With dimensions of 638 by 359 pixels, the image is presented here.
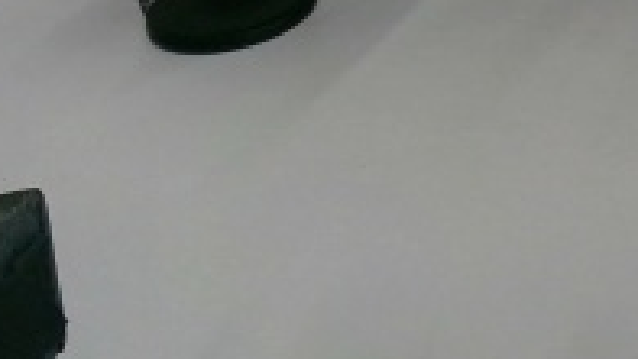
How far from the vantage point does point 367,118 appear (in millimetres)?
260

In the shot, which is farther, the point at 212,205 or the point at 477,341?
the point at 212,205

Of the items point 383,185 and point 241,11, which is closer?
point 383,185

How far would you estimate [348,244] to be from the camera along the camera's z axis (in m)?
0.207

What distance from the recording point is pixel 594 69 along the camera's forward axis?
0.262 m

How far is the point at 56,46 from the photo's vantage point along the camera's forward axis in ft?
1.183

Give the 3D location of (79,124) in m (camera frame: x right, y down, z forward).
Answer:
(-0.098, -0.022, 0.293)

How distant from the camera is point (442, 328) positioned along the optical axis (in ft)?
0.577

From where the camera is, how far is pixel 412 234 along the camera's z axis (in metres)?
0.206

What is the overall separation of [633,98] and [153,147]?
0.172 m

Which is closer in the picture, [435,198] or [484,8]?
[435,198]

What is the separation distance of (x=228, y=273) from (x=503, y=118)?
111 millimetres

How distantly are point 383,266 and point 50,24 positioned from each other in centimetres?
26.9

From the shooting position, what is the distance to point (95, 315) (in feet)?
0.658

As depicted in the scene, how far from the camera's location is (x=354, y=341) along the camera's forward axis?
6.98 inches

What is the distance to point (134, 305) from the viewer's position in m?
0.201

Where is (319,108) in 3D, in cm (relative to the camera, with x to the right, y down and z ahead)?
(0.0, -2.6, 27.1)

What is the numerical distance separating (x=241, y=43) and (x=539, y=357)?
0.677 feet

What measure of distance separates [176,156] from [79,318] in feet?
0.257

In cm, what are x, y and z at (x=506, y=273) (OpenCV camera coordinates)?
(5.1, 2.5, 18.7)

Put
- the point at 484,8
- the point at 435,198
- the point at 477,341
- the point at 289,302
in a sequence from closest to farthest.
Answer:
the point at 477,341, the point at 289,302, the point at 435,198, the point at 484,8

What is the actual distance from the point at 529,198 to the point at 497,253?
1.01 inches

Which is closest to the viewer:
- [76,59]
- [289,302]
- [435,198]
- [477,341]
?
[477,341]
